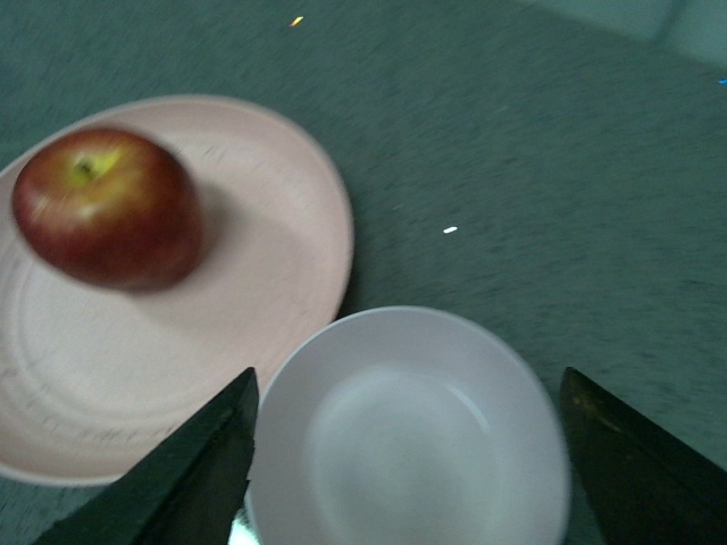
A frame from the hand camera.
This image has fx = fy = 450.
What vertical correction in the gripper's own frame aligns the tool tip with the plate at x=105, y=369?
You'd move 10cm down.

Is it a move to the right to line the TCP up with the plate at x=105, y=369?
no

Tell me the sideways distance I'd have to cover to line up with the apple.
Roughly 13cm to the left for the apple.

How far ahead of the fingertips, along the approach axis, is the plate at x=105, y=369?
Around 12cm forward.

